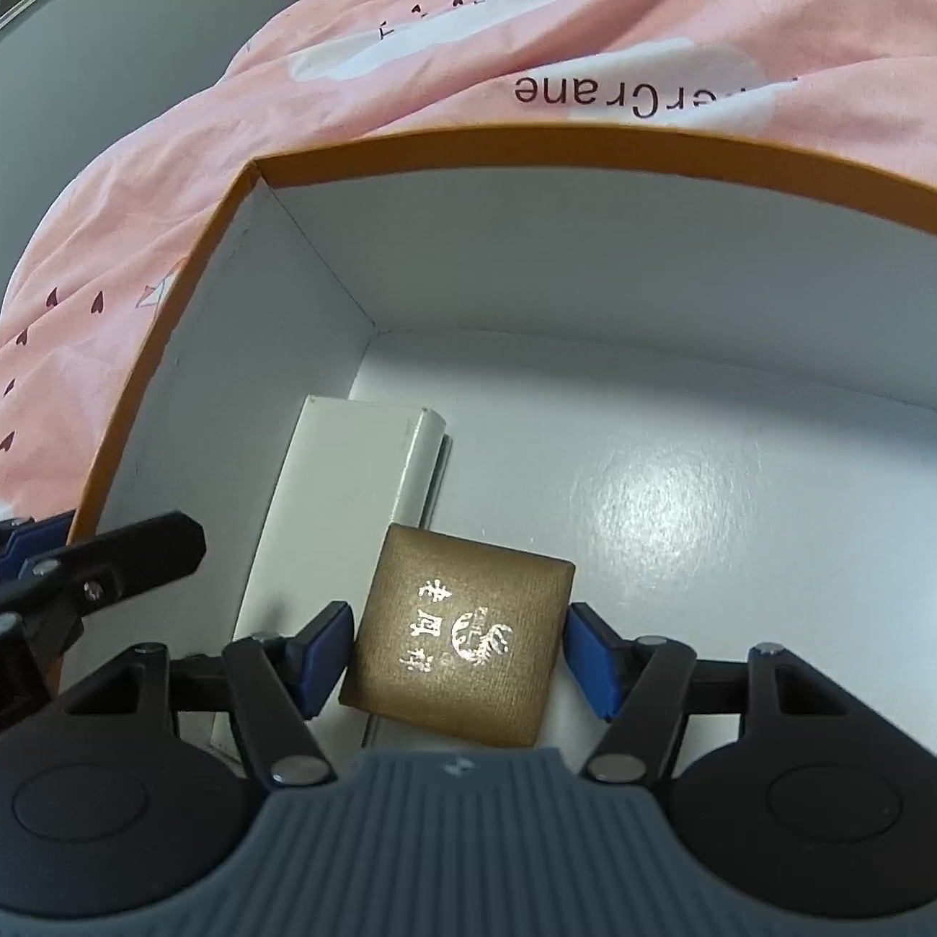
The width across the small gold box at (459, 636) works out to 0.049 m.
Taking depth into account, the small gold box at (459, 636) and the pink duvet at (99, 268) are 0.331 m apart.
